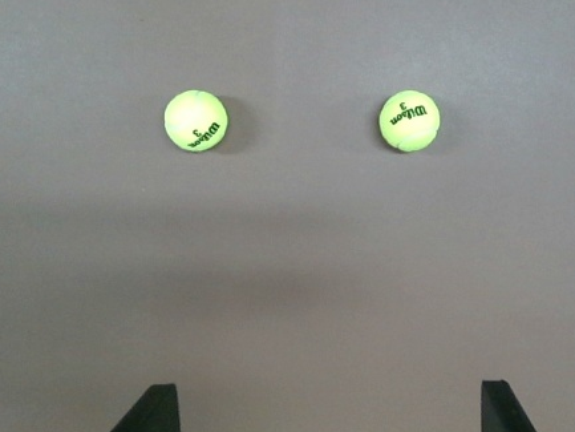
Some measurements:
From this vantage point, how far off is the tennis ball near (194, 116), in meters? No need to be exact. Estimated at 0.55m.
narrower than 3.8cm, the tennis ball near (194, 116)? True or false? False
